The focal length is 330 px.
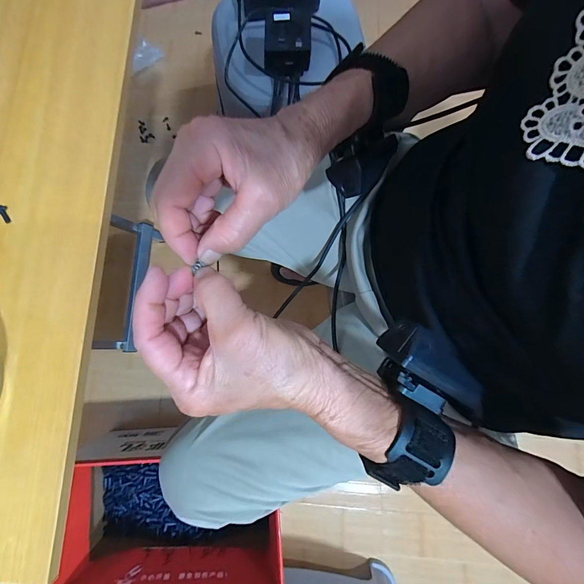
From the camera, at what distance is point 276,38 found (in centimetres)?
49.4

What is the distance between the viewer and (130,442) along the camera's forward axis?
637mm

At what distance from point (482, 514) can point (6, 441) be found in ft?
1.145

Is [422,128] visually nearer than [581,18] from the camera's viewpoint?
No

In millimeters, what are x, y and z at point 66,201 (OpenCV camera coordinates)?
(-216, -86, 284)

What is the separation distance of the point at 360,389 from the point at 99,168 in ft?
0.992

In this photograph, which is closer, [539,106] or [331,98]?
[539,106]

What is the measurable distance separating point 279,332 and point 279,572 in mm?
573

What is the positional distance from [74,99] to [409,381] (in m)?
0.396

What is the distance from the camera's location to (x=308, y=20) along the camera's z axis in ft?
1.711

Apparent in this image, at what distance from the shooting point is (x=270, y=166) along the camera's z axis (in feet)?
0.595

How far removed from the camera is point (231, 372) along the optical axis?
6.70 inches

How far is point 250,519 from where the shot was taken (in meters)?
0.359

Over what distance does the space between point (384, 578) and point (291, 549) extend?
185 millimetres

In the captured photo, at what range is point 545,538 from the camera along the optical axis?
0.205 meters

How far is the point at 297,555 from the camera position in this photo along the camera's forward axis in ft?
2.384

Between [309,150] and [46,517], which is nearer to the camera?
[309,150]

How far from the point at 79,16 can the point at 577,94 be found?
42.9cm

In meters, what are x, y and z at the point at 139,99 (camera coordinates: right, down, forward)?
(-0.429, -0.540, 0.846)

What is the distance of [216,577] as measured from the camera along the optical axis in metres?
0.554

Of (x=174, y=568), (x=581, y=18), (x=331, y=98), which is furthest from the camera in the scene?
(x=174, y=568)

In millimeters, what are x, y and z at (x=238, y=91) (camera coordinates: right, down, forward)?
(-94, -343, 533)

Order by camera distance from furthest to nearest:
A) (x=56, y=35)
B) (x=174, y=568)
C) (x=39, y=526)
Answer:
(x=174, y=568), (x=56, y=35), (x=39, y=526)
